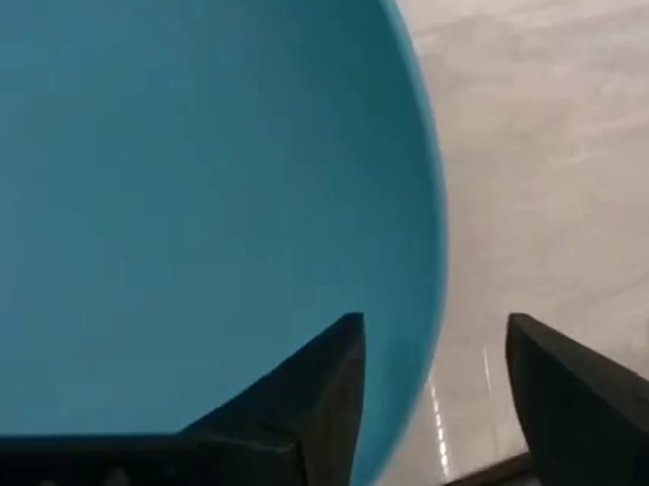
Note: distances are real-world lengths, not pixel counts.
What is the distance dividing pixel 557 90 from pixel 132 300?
12.8 centimetres

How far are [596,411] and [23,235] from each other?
5.05 inches

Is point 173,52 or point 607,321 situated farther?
point 607,321

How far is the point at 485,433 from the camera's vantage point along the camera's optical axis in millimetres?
181

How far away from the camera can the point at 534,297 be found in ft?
0.514

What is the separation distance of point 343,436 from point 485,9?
0.338 feet

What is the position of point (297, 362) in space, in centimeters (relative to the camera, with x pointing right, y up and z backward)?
(-0.4, -1.9, -8.0)

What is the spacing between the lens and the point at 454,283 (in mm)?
149

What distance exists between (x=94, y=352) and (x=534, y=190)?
0.131 meters

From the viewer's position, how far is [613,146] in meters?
0.137

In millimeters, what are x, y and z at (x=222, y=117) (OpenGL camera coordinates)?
(-24, 30, -122)

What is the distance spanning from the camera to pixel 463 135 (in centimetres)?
12.9

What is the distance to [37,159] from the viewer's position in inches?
4.75

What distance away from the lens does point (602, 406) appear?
2.40 inches

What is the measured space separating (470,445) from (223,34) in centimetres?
16.3

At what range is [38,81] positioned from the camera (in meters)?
0.114

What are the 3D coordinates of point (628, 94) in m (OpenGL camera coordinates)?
(0.087, 0.043, -0.130)

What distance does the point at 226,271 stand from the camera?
0.138 metres
